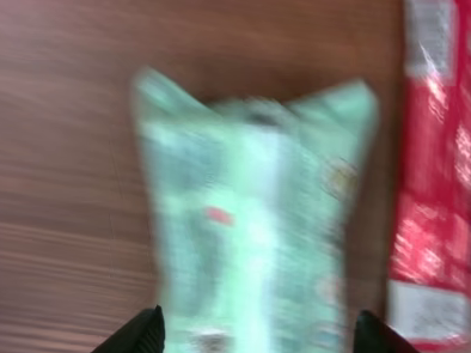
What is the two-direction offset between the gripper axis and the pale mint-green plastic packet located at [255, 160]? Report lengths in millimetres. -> left: 1 mm, up: 26 mm
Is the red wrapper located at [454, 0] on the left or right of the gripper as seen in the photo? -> right
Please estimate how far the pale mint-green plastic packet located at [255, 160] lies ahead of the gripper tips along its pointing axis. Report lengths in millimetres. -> ~46 mm
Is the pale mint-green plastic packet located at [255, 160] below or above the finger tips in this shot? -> above
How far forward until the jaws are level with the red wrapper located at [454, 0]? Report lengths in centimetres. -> ~8.7 cm
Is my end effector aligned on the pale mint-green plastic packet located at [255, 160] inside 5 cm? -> yep
